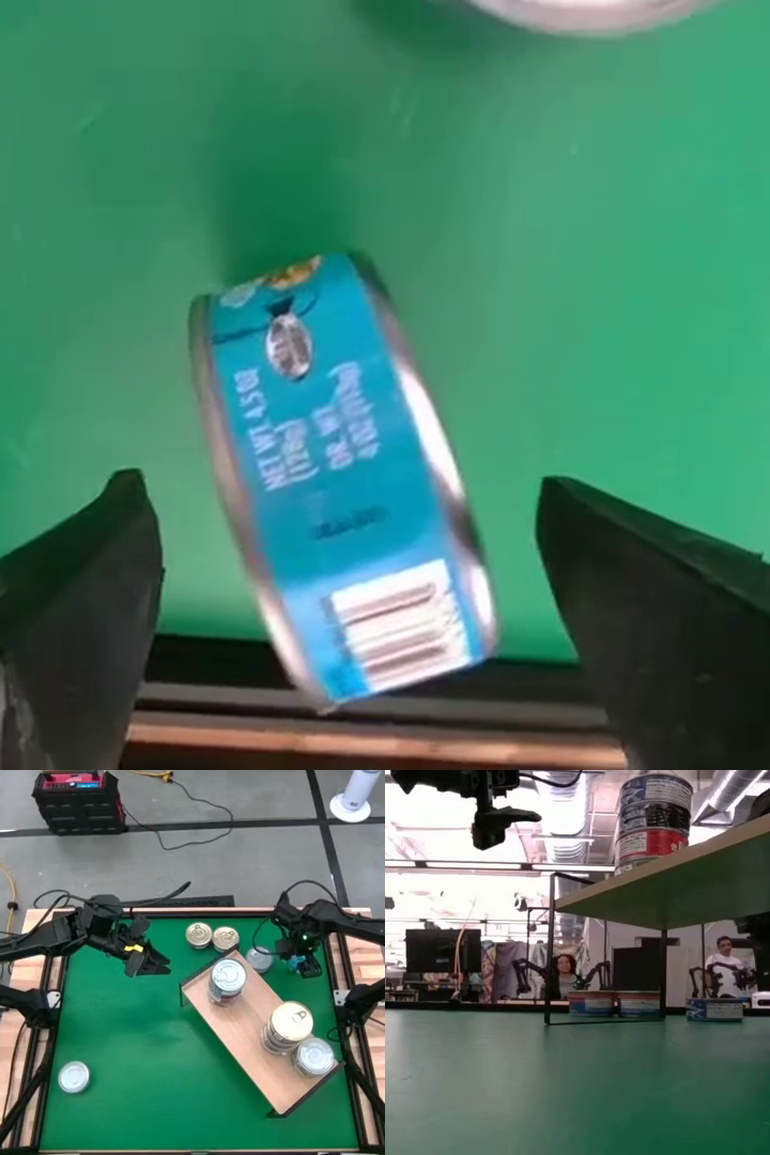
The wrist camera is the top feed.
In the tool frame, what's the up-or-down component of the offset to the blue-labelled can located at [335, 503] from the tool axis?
Up by 5 mm.
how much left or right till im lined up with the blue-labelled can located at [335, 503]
Left by 4 mm.
